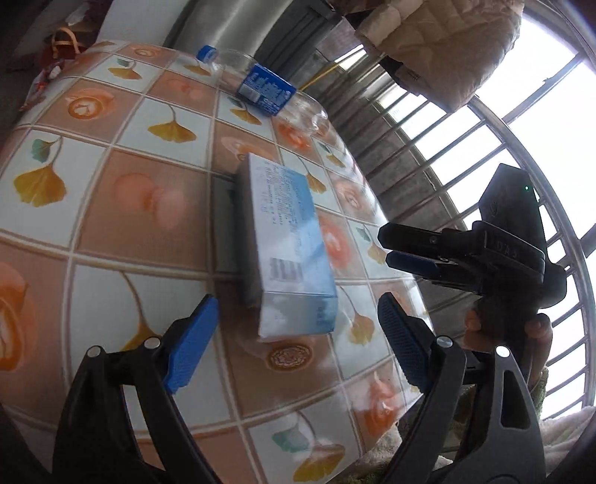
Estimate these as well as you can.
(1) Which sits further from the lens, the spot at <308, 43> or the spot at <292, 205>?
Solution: spot at <308, 43>
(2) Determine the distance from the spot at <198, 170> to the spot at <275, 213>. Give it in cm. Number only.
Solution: 8.7
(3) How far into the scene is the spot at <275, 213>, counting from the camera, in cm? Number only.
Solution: 17.5
